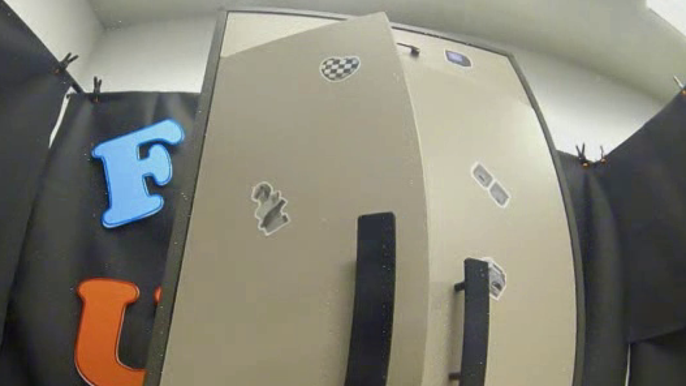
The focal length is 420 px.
Q1. Give me the depth of the spot at pixel (154, 149). Give it in millimetres. Answer in JSON.
A1. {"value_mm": 995}

Q2. How far do you reckon the spot at pixel (46, 30) is from the spot at pixel (18, 144)? Give it in millimetres. Answer in JSON.
A2. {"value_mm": 900}

Q3. Which would the camera see as farther away: the spot at pixel (331, 85) or the spot at pixel (18, 144)? Answer in JSON.
A3. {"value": "spot at pixel (18, 144)"}

Q4. Could you estimate how far the spot at pixel (107, 42) is from the camera? Give it in millimetres. Answer in JSON.
A4. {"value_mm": 1714}

Q5. Is it more than 2000 millimetres from the camera to the spot at pixel (46, 30)? Answer in JSON.
A5. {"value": false}

Q6. Which is further off, the spot at pixel (328, 281) or the spot at pixel (39, 338)? Answer in JSON.
A6. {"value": "spot at pixel (39, 338)"}

Q7. Give me the direct distance from the spot at pixel (154, 149) to the spot at pixel (328, 281). Give it in millimetres. Answer in JSON.
A7. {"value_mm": 813}

Q8. I want to know how far the spot at pixel (39, 338) is from the spot at pixel (331, 85). Give it in millimetres. Answer in JSON.
A8. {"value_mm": 827}

